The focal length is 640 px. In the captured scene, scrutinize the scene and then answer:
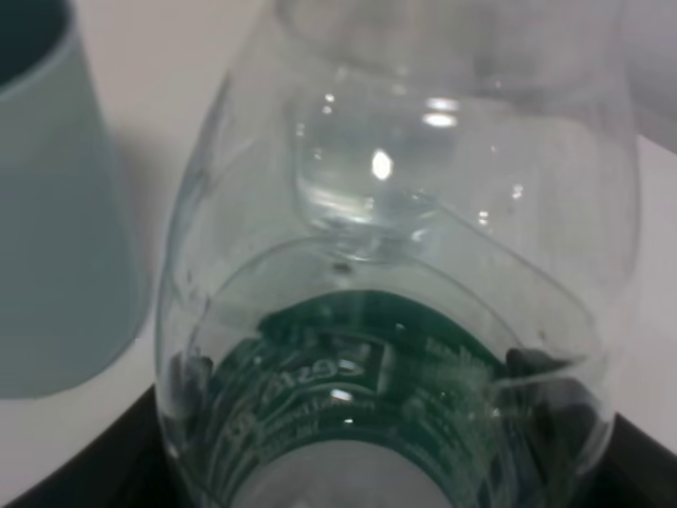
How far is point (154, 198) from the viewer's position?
0.246m

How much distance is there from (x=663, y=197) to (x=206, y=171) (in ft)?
0.651

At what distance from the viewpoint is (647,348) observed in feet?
0.719

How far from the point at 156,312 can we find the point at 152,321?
1.1 cm

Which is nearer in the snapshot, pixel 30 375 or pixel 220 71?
pixel 30 375

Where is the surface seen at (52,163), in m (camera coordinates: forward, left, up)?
(0.138, 0.061, 0.020)

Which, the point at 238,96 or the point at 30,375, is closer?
the point at 30,375

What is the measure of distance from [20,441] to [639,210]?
24.8cm

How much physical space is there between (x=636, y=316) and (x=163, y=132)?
0.202 meters

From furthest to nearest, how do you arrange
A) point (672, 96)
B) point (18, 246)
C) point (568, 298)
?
1. point (672, 96)
2. point (568, 298)
3. point (18, 246)

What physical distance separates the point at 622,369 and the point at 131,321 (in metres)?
0.159

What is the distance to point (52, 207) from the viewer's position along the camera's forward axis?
144mm

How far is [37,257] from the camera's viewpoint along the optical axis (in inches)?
5.81

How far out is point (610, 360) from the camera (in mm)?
216

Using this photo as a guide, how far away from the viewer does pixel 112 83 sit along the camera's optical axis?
300 millimetres

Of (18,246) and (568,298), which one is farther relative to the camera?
(568,298)

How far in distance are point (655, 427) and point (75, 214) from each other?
0.177 meters

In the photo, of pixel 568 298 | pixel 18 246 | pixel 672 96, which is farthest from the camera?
pixel 672 96

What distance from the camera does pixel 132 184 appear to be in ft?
0.821

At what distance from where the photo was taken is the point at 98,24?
1.113ft

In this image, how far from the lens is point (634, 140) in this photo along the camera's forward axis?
12.27 inches

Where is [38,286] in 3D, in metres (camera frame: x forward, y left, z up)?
(0.153, 0.071, -0.007)

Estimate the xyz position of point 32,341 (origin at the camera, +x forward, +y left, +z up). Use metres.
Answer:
(0.163, 0.077, -0.021)
